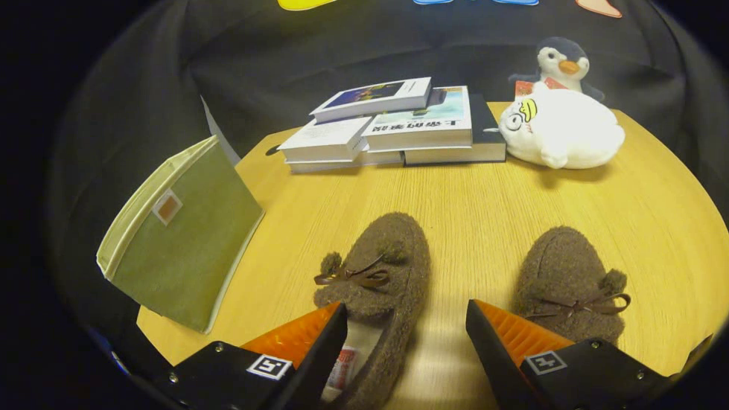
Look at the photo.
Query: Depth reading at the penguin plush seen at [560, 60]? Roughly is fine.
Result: 23 centimetres
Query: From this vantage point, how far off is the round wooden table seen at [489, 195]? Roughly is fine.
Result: 28 centimetres
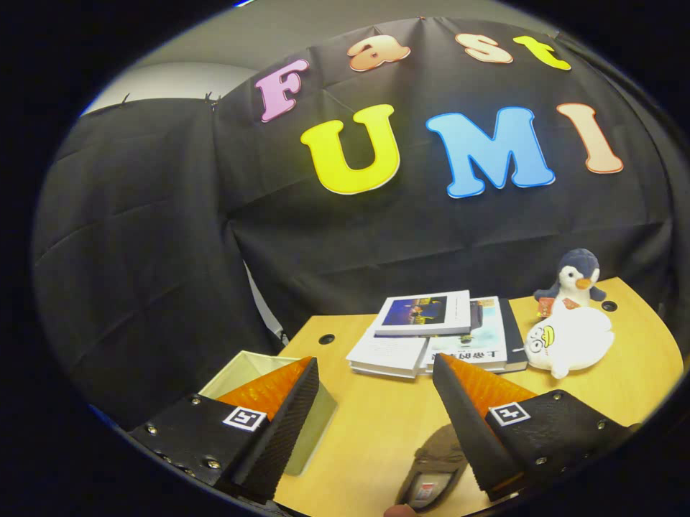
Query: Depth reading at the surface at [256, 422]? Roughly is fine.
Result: 6 centimetres
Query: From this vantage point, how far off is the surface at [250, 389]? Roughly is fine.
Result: 10 centimetres
